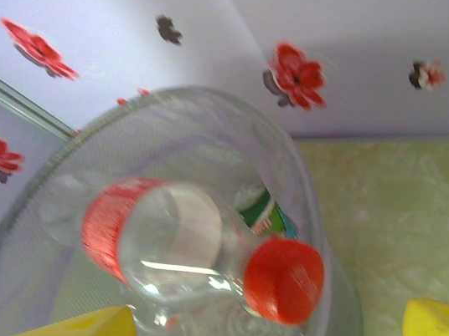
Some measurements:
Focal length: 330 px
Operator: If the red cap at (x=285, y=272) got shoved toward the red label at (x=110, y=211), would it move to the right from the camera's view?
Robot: no
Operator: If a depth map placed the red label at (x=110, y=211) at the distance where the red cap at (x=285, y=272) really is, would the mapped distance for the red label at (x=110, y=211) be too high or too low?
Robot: too low
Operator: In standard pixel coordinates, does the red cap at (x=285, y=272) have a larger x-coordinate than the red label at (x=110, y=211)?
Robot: yes
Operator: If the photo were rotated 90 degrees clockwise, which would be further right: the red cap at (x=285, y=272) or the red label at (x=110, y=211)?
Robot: the red label
